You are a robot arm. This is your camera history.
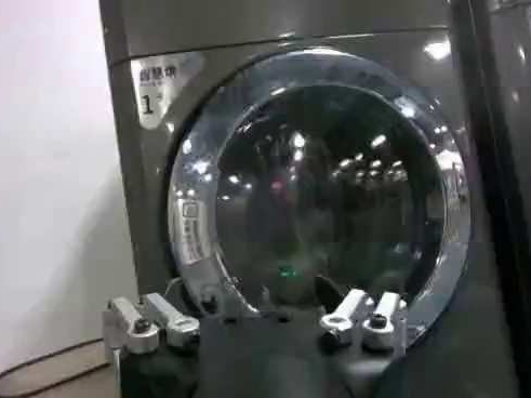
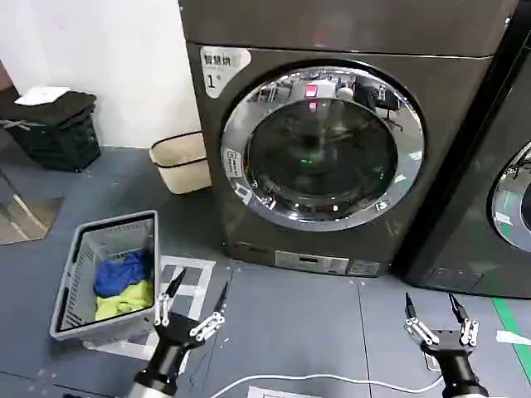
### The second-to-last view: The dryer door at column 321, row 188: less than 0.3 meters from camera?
nope

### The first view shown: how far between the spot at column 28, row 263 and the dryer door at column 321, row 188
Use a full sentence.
The estimated distance from the dryer door at column 321, row 188 to the spot at column 28, row 263 is 1.268 meters.

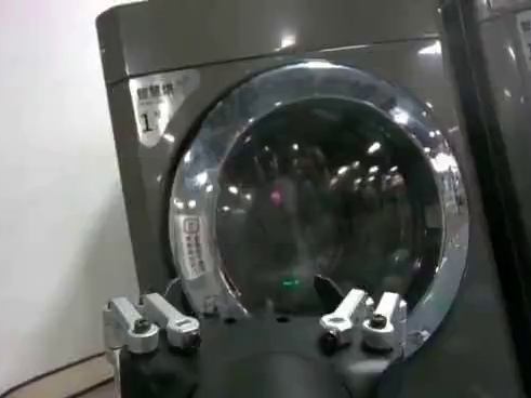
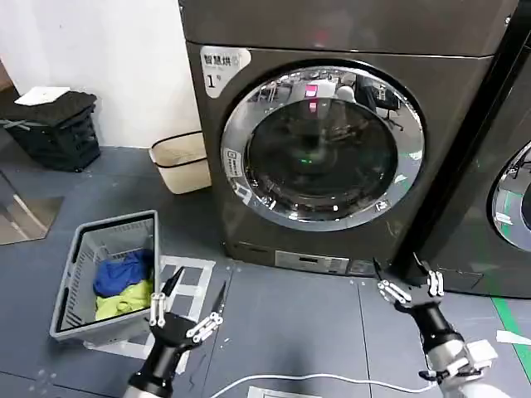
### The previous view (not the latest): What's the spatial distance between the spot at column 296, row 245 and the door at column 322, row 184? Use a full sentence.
The spot at column 296, row 245 and the door at column 322, row 184 are 0.131 meters apart.

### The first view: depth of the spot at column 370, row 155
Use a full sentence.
Relative to the camera, the spot at column 370, row 155 sits at a depth of 0.712 meters.

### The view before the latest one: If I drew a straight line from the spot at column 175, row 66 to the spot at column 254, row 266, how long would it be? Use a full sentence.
Between the spot at column 175, row 66 and the spot at column 254, row 266, the distance is 0.395 meters.

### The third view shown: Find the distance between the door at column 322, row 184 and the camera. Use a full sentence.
In camera coordinates, the door at column 322, row 184 has a depth of 0.724 meters.

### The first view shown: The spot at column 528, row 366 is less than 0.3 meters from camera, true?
nope

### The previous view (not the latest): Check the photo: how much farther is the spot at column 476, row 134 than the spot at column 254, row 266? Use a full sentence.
Seen from the camera, the spot at column 476, row 134 lies further off than the spot at column 254, row 266 by about 0.132 meters.

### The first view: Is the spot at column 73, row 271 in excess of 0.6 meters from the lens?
yep

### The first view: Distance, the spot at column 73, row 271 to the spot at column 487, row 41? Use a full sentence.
The spot at column 73, row 271 and the spot at column 487, row 41 are 1.514 meters apart.

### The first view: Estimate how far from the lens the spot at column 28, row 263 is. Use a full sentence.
Measured from the camera, the spot at column 28, row 263 is 1.345 meters away.

